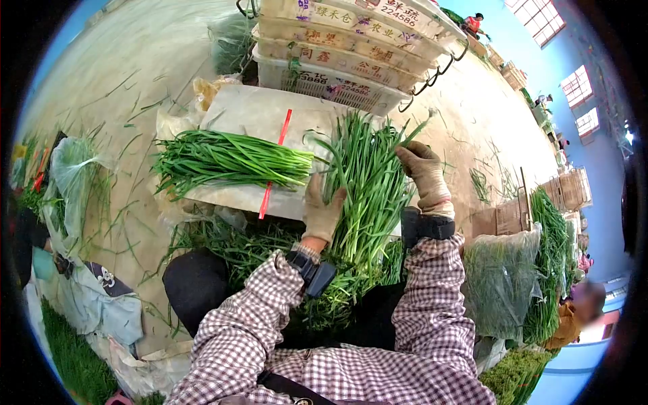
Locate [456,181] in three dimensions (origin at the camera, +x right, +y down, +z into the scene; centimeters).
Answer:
(88.9, -17.3, 116.9)

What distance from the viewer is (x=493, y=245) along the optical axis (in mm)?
807

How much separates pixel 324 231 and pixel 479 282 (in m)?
0.995

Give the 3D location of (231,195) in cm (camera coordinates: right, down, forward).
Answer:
(-22.8, -2.9, 48.3)

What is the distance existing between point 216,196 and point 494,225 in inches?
70.06

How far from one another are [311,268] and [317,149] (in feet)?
1.141

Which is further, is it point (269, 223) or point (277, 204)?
point (269, 223)

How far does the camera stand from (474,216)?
1.147 meters

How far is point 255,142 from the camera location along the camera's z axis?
48.4 cm

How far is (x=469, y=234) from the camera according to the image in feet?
3.588

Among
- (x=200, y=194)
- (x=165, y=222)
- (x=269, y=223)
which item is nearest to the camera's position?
(x=200, y=194)

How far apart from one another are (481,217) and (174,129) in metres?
1.829

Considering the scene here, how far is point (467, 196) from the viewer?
1.170 m

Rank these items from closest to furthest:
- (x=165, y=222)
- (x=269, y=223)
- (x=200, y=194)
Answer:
(x=200, y=194)
(x=269, y=223)
(x=165, y=222)

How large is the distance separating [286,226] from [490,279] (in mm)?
1023

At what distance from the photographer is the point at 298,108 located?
59.3 cm

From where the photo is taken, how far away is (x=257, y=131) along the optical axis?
0.556 meters

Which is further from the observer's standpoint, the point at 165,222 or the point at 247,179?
the point at 165,222

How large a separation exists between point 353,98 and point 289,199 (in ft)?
1.835

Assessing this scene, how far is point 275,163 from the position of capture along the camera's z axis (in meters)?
0.480

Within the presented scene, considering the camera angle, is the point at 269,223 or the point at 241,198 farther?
the point at 269,223

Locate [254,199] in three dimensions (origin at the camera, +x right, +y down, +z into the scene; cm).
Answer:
(-17.0, -1.9, 49.5)

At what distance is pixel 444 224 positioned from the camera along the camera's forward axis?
0.962ft
